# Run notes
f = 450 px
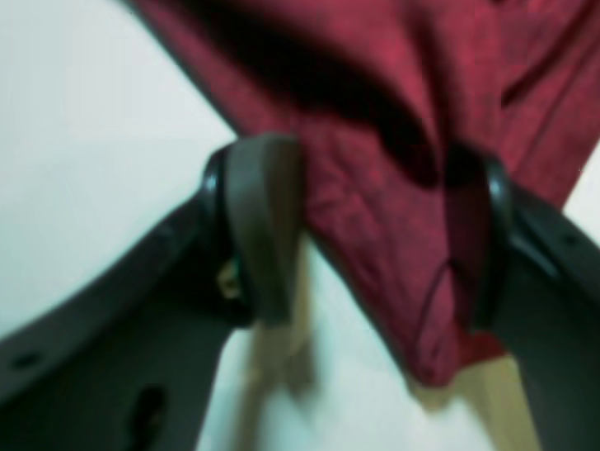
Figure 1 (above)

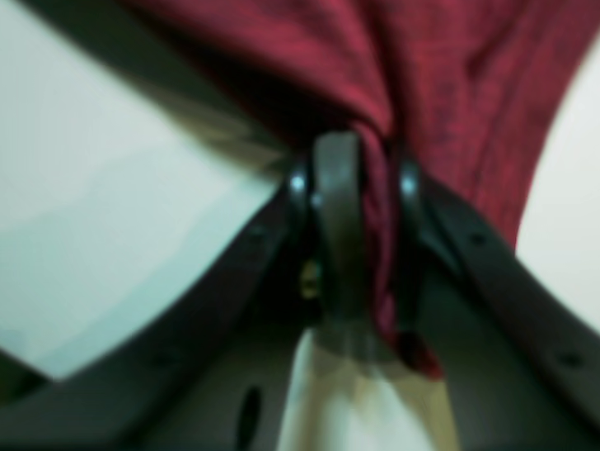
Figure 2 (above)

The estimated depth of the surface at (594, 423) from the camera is 43 mm.
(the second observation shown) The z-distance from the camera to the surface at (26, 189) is 120 mm.
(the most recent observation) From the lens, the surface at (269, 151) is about 116 mm away.
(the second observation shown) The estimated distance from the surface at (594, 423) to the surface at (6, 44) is 140 mm.
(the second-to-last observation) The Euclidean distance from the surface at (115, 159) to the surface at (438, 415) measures 111 mm.
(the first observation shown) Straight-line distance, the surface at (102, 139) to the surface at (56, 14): 35 mm.
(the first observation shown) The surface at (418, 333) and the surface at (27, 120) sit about 114 mm from each other.
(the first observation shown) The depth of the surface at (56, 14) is 125 mm.
